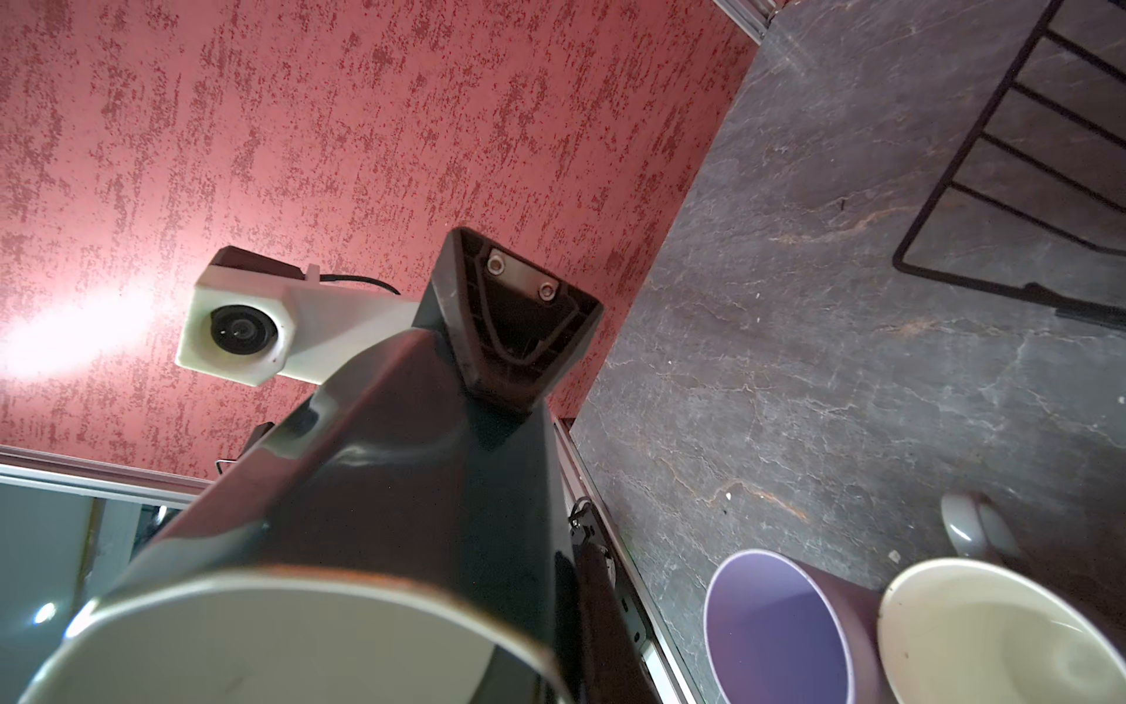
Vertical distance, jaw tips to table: 0.312 metres
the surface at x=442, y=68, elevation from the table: 0.400 metres
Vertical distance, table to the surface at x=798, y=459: 0.000 metres
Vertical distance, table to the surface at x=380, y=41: 0.480 metres
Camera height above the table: 0.364 metres
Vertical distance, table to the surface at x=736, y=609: 0.106 metres
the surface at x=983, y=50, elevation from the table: 0.000 metres
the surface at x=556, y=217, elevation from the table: 0.165 metres
